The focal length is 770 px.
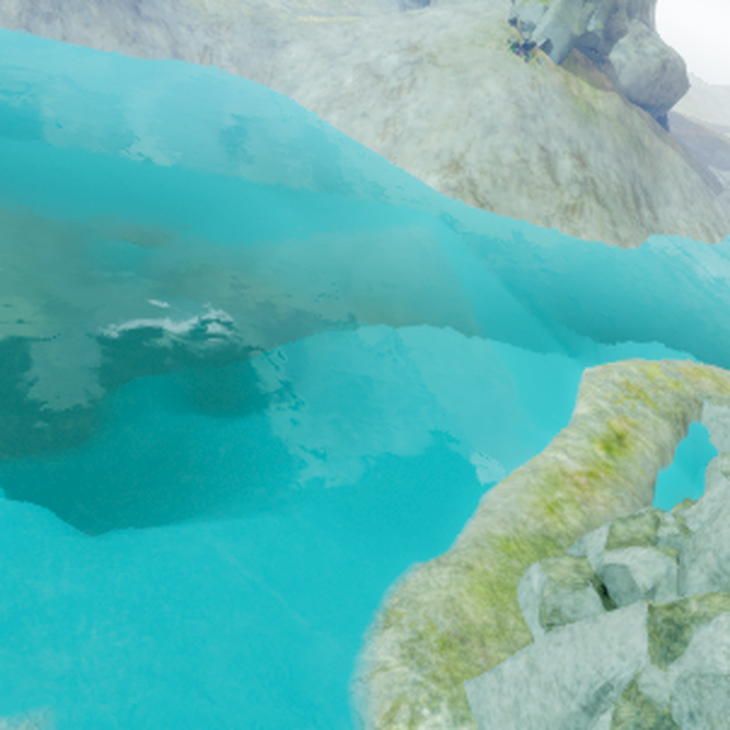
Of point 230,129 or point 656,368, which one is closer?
point 656,368

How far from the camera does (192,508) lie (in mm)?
18776

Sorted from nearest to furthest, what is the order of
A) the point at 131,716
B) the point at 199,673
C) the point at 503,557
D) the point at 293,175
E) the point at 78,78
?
the point at 131,716 → the point at 199,673 → the point at 503,557 → the point at 78,78 → the point at 293,175

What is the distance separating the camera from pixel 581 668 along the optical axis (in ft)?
39.7

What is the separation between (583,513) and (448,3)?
37.7 meters

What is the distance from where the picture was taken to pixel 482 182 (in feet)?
125

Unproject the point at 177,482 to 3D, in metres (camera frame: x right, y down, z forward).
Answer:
(-4.85, 2.96, 19.98)

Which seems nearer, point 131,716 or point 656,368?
point 131,716

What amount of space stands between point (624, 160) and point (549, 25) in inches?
347

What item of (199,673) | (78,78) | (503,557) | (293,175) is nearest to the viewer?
(199,673)

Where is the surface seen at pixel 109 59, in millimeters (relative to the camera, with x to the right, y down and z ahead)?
(-12311, -14780, 35984)

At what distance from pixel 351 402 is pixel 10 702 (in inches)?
531

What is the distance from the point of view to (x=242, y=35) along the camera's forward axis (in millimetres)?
41904

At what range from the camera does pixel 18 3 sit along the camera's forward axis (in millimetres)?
33990

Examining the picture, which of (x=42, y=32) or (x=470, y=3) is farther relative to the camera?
(x=470, y=3)

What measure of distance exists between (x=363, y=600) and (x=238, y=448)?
6758mm

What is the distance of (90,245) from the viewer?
29532mm

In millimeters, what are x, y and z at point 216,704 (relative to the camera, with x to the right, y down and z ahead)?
(-2406, 5405, 12713)

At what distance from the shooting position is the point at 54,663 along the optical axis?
12.2 m

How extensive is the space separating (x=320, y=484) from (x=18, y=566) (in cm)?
721

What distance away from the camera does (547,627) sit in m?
15.4

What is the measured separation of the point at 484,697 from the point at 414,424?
965cm

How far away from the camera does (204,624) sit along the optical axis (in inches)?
542
